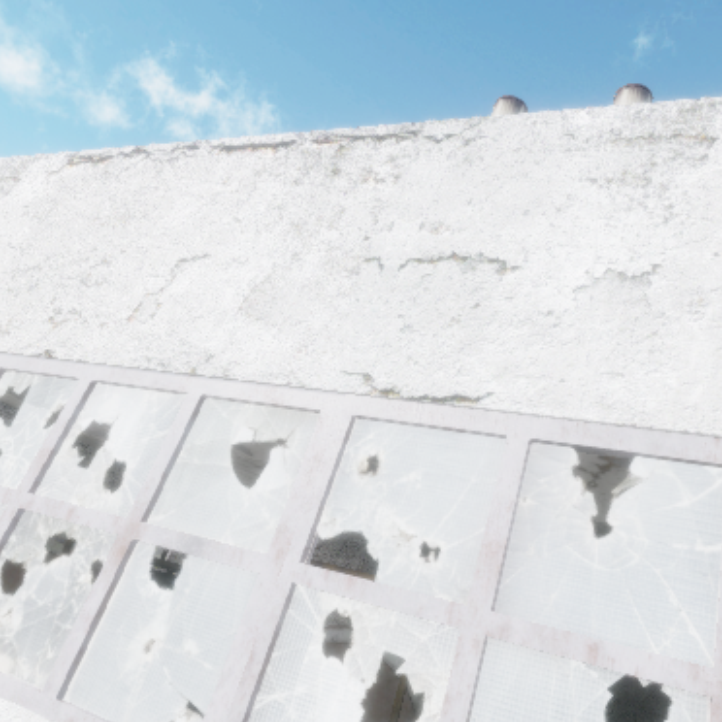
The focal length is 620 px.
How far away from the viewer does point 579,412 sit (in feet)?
12.1

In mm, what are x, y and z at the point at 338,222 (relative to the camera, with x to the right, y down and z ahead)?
(-165, -1217, 5529)

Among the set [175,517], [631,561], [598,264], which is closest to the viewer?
[598,264]

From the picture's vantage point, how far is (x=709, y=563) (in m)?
12.2

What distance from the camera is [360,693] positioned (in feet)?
32.3

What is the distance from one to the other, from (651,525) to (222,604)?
1165 cm

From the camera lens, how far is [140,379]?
562 cm

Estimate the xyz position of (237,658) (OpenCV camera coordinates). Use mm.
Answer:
(-728, 1821, 3924)

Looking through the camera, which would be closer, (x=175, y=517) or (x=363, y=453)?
(x=363, y=453)

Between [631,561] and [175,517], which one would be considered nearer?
[631,561]

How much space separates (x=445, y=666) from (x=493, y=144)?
391 inches

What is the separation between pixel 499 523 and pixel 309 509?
131cm

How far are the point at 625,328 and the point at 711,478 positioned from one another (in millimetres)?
5863

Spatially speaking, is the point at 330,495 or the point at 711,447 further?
the point at 330,495

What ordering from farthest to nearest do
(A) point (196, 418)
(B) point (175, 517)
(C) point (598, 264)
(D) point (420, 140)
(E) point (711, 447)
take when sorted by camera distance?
(B) point (175, 517) > (D) point (420, 140) > (A) point (196, 418) > (C) point (598, 264) > (E) point (711, 447)

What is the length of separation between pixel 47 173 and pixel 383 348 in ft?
19.1

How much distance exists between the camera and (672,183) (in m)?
4.22

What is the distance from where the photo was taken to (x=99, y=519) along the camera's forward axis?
197 inches

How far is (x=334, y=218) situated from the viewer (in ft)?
18.3

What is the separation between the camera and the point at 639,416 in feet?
11.5

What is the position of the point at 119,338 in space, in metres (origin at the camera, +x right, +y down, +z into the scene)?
(-2.14, -0.20, 5.98)

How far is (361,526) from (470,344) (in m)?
17.9

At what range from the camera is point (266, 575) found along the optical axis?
4.12 m
